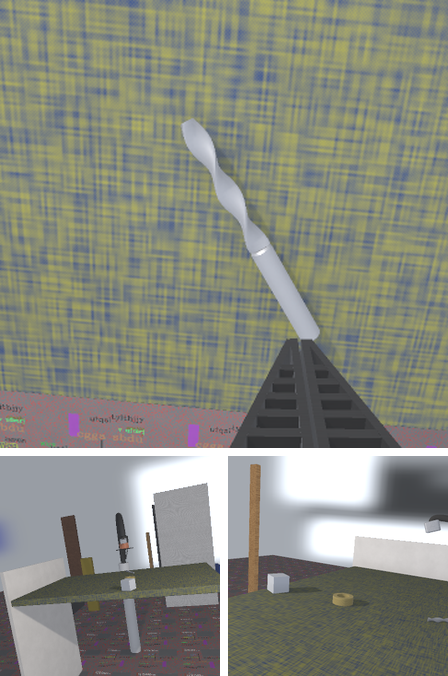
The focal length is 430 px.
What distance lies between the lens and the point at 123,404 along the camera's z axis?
1.19 m

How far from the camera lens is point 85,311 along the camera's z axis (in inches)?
8.89

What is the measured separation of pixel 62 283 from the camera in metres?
0.22

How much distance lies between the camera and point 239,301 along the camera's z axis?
0.706 ft

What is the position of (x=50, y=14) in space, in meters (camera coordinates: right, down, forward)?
(-0.071, -0.086, 0.183)

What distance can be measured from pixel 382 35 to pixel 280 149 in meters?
0.06

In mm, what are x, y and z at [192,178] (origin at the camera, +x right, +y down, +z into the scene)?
(-14, -21, 198)

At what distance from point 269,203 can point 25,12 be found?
0.423 ft

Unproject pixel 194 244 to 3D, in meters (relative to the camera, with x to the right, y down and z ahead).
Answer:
(-0.014, 0.010, 0.208)

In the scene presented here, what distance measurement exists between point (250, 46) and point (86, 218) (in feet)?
0.36

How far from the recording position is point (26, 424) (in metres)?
1.24

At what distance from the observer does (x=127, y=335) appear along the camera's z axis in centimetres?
22.8

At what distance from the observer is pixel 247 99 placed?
0.606ft

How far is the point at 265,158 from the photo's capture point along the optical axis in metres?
0.19

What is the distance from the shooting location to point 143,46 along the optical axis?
183mm

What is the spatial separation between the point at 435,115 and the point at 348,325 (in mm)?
109
